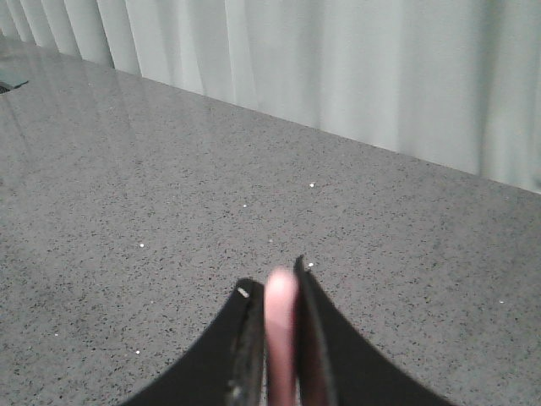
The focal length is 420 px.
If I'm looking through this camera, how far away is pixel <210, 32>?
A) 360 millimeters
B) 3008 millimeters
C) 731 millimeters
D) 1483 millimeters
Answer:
C
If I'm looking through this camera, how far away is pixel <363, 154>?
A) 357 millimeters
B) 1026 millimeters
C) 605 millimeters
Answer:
C
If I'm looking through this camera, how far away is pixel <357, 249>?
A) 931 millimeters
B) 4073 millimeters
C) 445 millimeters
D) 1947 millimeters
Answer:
C
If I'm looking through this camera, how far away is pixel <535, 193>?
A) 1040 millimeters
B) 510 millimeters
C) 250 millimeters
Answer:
B
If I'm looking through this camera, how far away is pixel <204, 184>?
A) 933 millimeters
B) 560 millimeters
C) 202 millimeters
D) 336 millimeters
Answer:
B
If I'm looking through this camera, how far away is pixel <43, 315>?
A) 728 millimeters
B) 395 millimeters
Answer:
B
